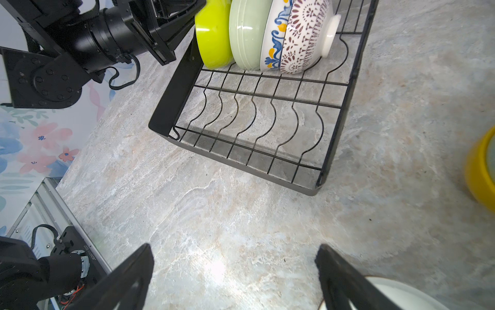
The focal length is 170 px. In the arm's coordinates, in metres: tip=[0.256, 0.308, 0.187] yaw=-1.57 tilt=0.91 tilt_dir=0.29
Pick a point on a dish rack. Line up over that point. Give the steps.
Dish rack: pixel (263, 122)
Going straight down, the gripper lands at: (278, 241)
Error right in the image ≈ -0.010 m
Error up in the image ≈ 0.178 m
Image right, in the arm's axes = (cos(yaw), sin(yaw)) = (cos(-1.57), sin(-1.57)) = (0.001, -1.000)
Image up, in the arm's axes = (-sin(yaw), cos(yaw)) = (1.000, 0.001)
Move = error right × image right + error up × image up = -0.010 × (0.001, -1.000) + 0.178 × (1.000, 0.001) = (0.178, 0.010) m
Target = tip + move = (0.256, 0.308) + (0.178, 0.010) = (0.434, 0.318) m
Distance to move = √(0.178² + 0.010²) = 0.178 m
Lined up before the move (within 0.02 m)? 0.178 ≥ 0.02, so no
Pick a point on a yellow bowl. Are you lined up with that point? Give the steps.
Yellow bowl: pixel (212, 17)
Going straight down, the gripper lands at: (278, 241)
Error right in the image ≈ -0.054 m
Error up in the image ≈ 0.274 m
Image right, in the arm's axes = (cos(yaw), sin(yaw)) = (cos(-1.57), sin(-1.57)) = (0.001, -1.000)
Image up, in the arm's axes = (-sin(yaw), cos(yaw)) = (1.000, 0.001)
Move = error right × image right + error up × image up = -0.054 × (0.001, -1.000) + 0.274 × (1.000, 0.001) = (0.274, 0.054) m
Target = tip + move = (0.256, 0.308) + (0.274, 0.054) = (0.530, 0.362) m
Distance to move = √(0.274² + 0.054²) = 0.279 m
Lined up (within 0.02 m)? 0.279 ≥ 0.02, so no
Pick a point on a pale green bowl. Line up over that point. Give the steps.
Pale green bowl: pixel (248, 17)
Going straight down, the gripper lands at: (278, 241)
Error right in the image ≈ -0.005 m
Error up in the image ≈ 0.273 m
Image right, in the arm's axes = (cos(yaw), sin(yaw)) = (cos(-1.57), sin(-1.57)) = (0.001, -1.000)
Image up, in the arm's axes = (-sin(yaw), cos(yaw)) = (1.000, 0.001)
Move = error right × image right + error up × image up = -0.005 × (0.001, -1.000) + 0.273 × (1.000, 0.001) = (0.273, 0.005) m
Target = tip + move = (0.256, 0.308) + (0.273, 0.005) = (0.529, 0.313) m
Distance to move = √(0.273² + 0.005²) = 0.273 m
Lined up before the move (within 0.02 m)? 0.273 ≥ 0.02, so no
